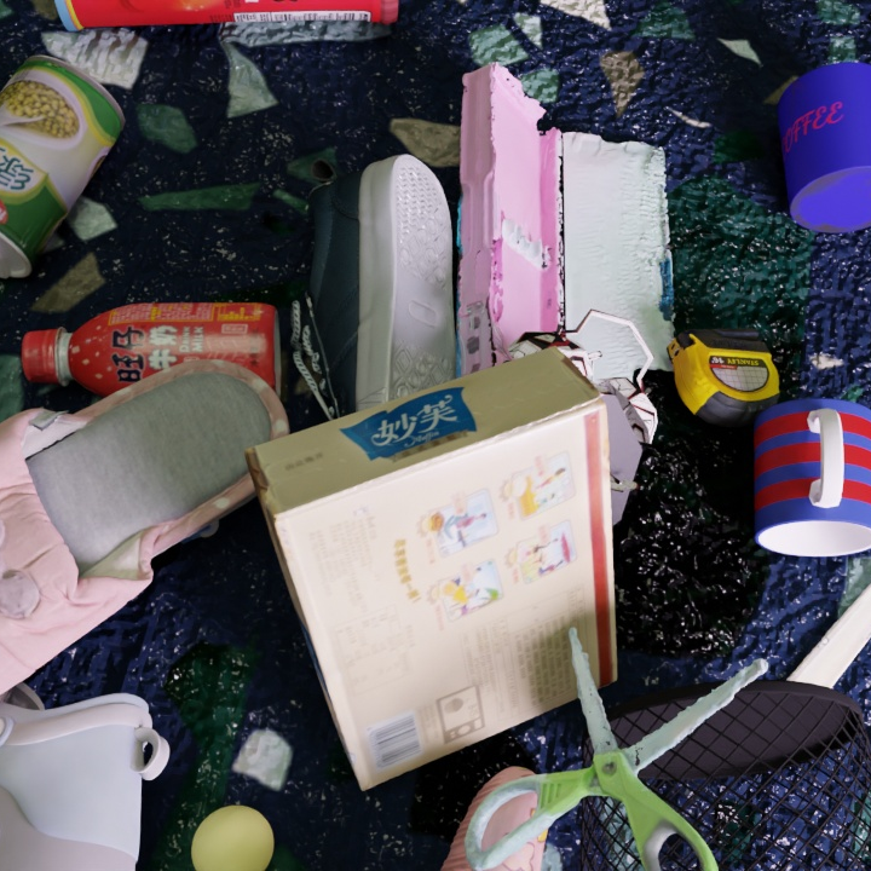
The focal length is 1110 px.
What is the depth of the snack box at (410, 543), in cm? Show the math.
Edges: (404, 397), (514, 728)
True size ≈ 17.2 cm
Apparent size = √((514 - 404)² + (728 - 397)²) = 349 px
Distance = focal length · true size / apparent size = 1110 · 17.2 / 349 = 54.7 cm
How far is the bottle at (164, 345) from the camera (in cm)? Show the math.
Edges: (20, 351), (280, 345)
True size ≈ 15.0 cm
Apparent size = √((280 - 20)² + (351 - 345)²) = 260 px
Distance = focal length · true size / apparent size = 1110 · 15.0 / 260 = 64.0 cm
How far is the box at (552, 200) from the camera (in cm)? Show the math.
Edges: (492, 63), (492, 365)
True size ≈ 19.5 cm
Apparent size = 365 - 63 = 302 px
Distance = focal length · true size / apparent size = 1110 · 19.5 / 302 = 71.7 cm
